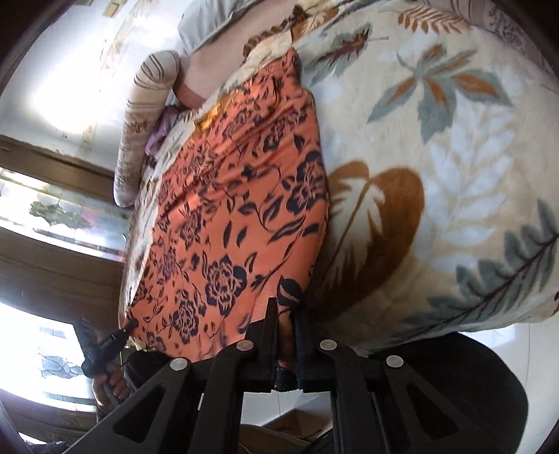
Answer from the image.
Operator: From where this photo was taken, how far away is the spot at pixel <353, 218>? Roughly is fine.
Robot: 16 cm
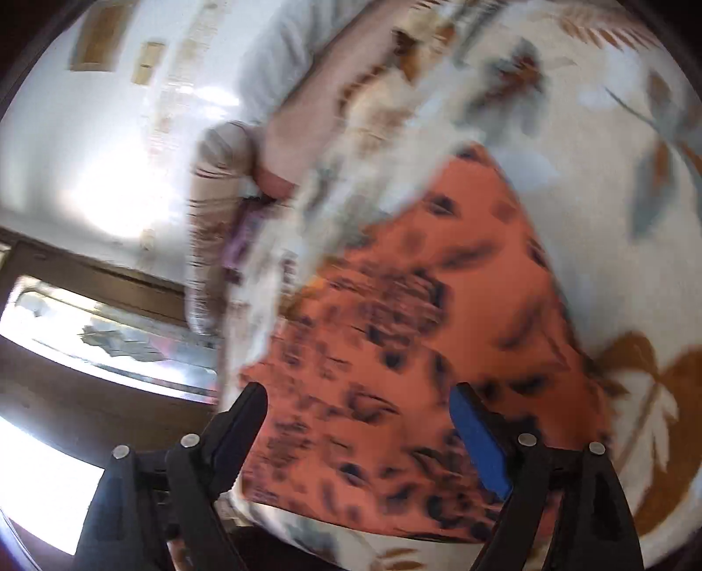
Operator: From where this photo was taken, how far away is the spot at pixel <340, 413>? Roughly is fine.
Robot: 20 cm
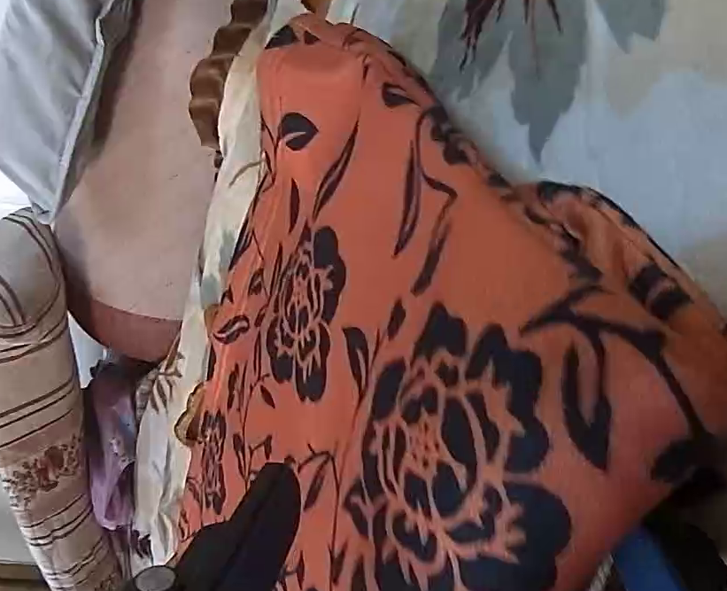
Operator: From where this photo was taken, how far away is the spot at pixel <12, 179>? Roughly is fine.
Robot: 44 cm
